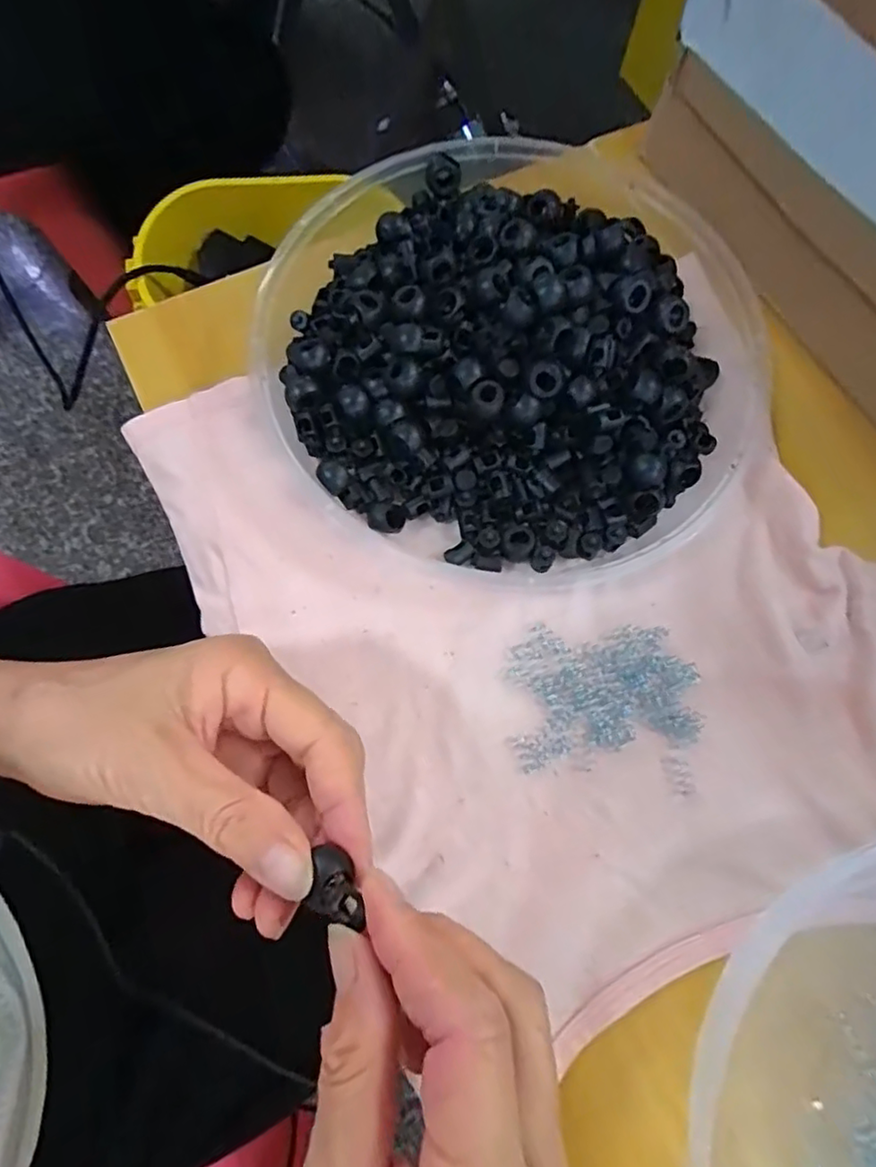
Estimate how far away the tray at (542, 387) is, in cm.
29.2
